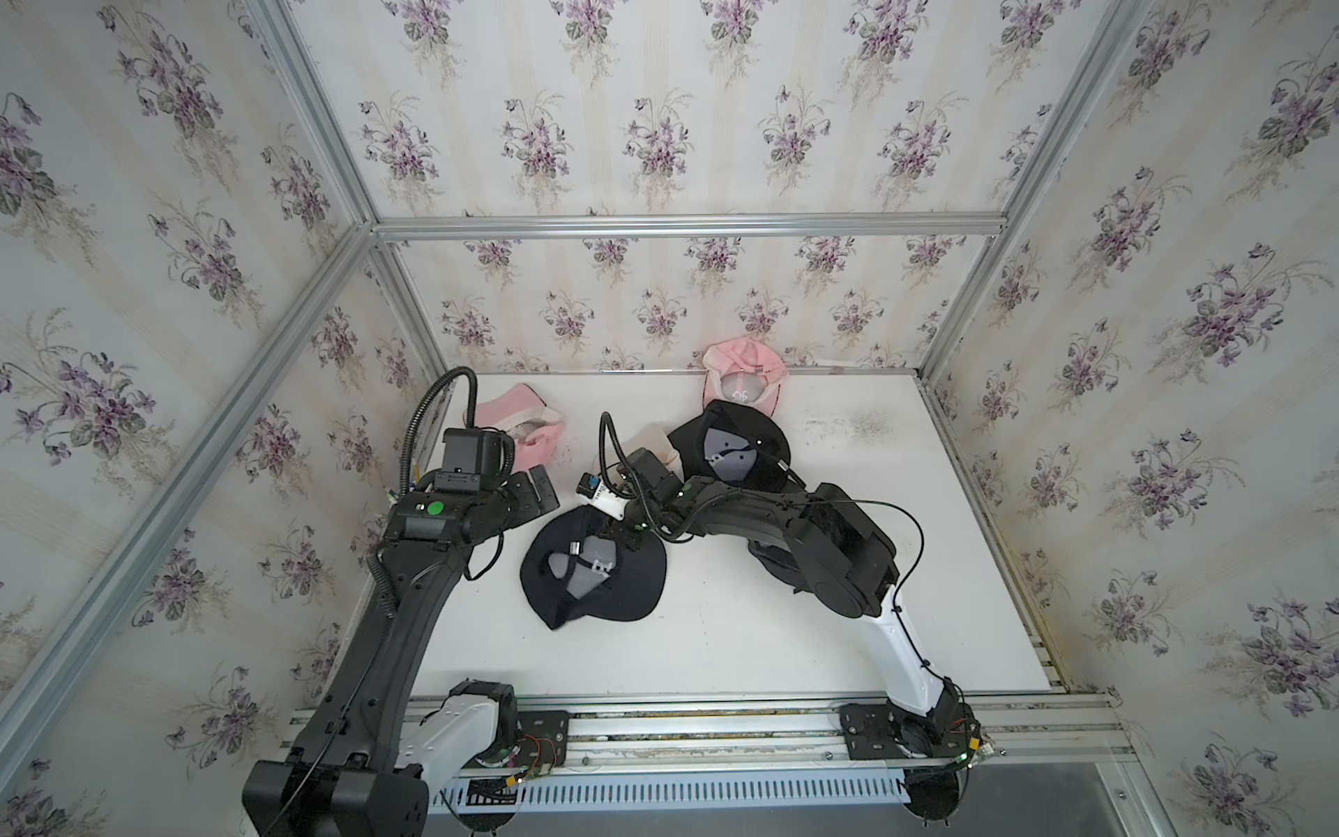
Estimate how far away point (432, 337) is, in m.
1.176
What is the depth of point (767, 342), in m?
1.240
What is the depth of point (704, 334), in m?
1.212
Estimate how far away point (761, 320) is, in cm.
119.5
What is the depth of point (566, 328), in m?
1.191
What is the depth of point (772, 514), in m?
0.605
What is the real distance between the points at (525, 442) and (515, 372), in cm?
32.4
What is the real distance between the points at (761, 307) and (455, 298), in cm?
68.4
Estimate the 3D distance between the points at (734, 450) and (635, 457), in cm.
35.8
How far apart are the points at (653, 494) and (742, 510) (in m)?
0.171
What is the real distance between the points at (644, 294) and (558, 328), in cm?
22.1
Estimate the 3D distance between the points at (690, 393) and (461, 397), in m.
0.538
